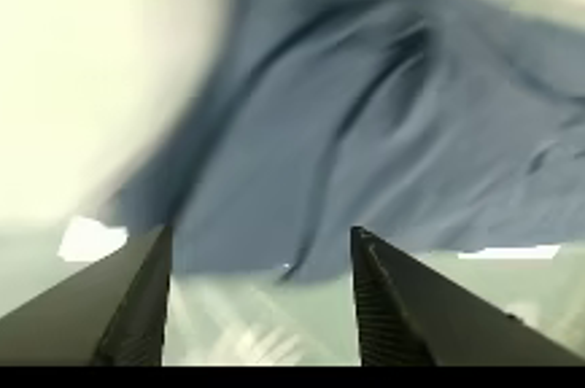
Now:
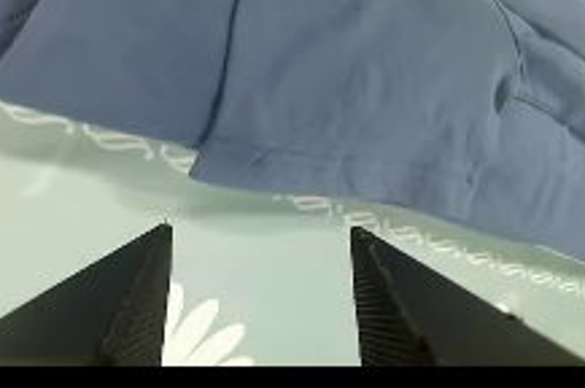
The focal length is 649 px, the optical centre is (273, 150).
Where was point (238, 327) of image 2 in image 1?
[296, 338]
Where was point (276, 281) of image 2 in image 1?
[327, 305]
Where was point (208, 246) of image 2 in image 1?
[281, 297]
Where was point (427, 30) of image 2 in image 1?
[483, 105]
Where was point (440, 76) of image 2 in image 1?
[487, 138]
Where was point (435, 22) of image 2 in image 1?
[492, 97]
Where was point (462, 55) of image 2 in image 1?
[510, 116]
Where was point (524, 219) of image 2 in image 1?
[532, 217]
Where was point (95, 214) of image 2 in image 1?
[200, 300]
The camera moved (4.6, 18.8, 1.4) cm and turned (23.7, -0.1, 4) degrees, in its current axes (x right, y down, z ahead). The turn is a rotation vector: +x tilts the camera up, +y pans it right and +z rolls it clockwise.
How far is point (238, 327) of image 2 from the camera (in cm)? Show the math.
In image 1: (296, 338)
Lens distortion: small
Corrected for the turn = (296, 338) rotated by (-23.7, 0.1, -4) degrees = (330, 689)
Disparity in y = 689 - 327 = 362 px
Pixels from centre = 689 - 150 = 539 px
Depth = (focal length * move down - pixels from centre * move ahead) / disparity = (649 * 18.8 - 539 * 1.4) / 362 = (12201.2 - 754.6) / 362 = 11446.6 / 362 = 31.6 cm
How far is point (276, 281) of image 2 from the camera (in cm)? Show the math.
In image 1: (327, 305)
Lens distortion: small
Corrected for the turn = (327, 305) rotated by (-23.7, 0.1, -4) degrees = (364, 635)
Disparity in y = 635 - 281 = 354 px
Pixels from centre = 635 - 150 = 485 px
Depth = (focal length * move down - pixels from centre * move ahead) / disparity = (649 * 18.8 - 485 * 1.4) / 354 = (12201.2 - 679) / 354 = 11522.2 / 354 = 32.5 cm
